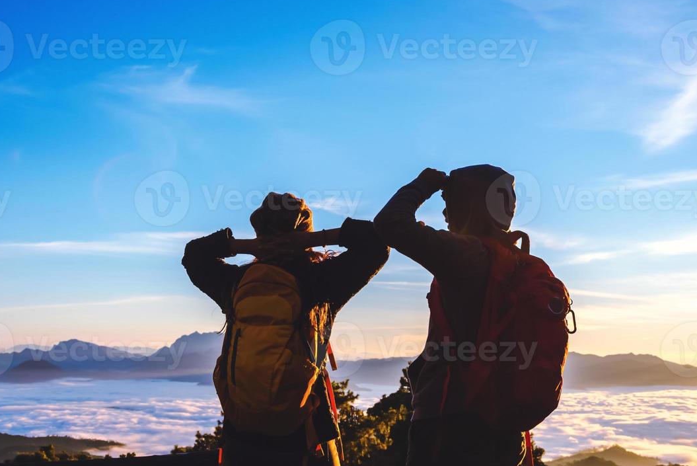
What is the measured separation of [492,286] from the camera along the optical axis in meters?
3.16

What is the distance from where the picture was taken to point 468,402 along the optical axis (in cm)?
306

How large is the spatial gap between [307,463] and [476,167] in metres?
1.71

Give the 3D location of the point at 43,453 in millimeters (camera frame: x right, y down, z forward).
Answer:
(-11679, 8463, 26995)

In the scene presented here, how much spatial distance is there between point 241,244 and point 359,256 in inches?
31.7

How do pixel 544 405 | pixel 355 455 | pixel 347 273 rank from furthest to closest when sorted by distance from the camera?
pixel 355 455 > pixel 347 273 > pixel 544 405

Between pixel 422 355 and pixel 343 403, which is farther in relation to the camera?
pixel 343 403

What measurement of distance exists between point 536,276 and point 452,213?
0.59 meters

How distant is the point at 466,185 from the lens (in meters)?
3.46

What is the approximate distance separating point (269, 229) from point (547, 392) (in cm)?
180

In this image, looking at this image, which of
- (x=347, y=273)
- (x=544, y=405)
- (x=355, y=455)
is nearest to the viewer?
(x=544, y=405)

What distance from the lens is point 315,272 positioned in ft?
12.3

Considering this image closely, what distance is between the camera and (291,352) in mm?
3514

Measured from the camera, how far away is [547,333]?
120 inches

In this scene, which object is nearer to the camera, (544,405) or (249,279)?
(544,405)

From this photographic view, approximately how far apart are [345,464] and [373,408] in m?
3.93

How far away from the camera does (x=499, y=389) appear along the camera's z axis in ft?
10.1

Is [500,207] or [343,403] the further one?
[343,403]

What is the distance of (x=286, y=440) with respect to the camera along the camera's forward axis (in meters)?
3.45

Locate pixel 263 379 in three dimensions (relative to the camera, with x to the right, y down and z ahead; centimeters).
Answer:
(-42, 74, 346)

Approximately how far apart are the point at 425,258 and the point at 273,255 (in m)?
1.06

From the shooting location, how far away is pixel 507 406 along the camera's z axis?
302 cm

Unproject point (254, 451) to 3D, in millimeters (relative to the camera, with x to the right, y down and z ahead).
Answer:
(-469, 1093, 3454)
